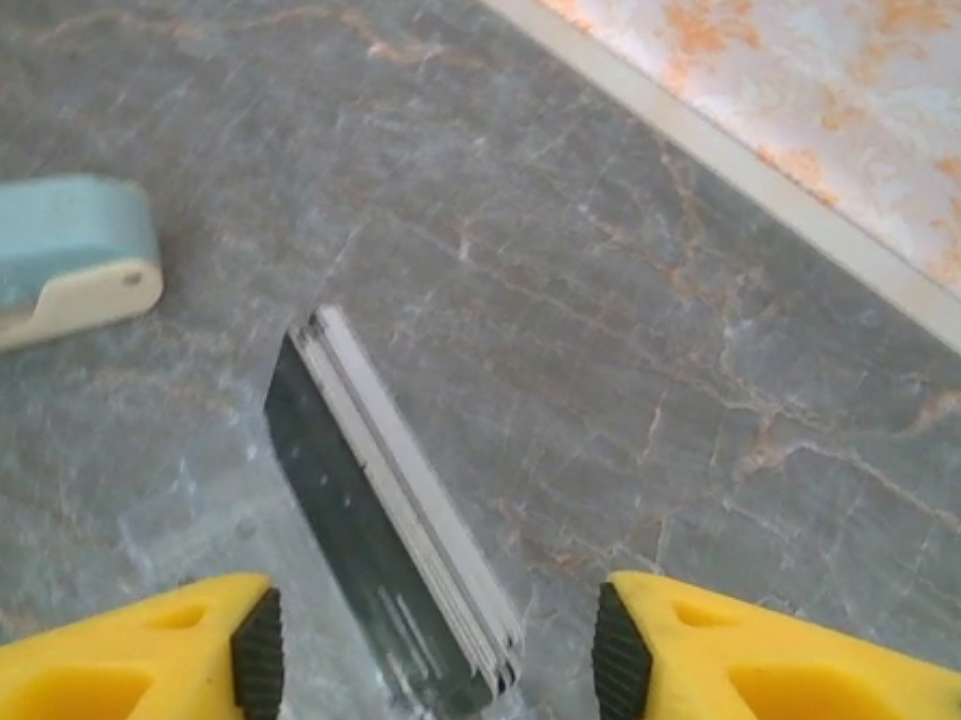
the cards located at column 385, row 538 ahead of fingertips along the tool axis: 0.07 m.
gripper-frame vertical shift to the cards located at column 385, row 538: Down by 0.05 m.
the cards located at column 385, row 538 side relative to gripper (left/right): Left.
